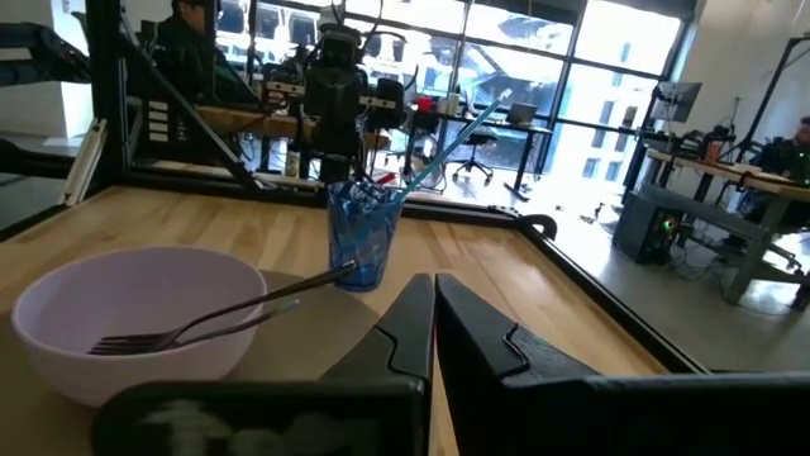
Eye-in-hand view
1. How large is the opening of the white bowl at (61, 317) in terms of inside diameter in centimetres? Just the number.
14.2
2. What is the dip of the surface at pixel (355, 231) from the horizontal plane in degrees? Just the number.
83
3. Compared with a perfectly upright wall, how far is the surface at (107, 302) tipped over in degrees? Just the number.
23
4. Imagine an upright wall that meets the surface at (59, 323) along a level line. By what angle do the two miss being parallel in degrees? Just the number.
20
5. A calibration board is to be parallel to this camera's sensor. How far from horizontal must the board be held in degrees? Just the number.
70
